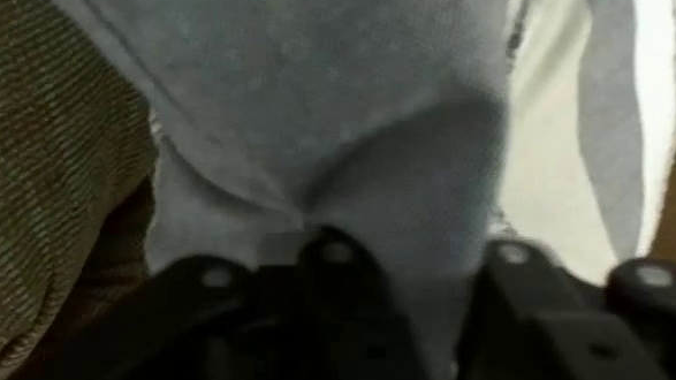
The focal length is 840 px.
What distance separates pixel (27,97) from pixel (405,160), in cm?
21.1 cm
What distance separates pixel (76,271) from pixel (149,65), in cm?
22.7 cm
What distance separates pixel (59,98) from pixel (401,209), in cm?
21.5 cm
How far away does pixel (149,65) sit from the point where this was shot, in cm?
13.6 cm
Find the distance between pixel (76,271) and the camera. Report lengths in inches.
13.5 in
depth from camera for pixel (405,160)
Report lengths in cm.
13.7 cm
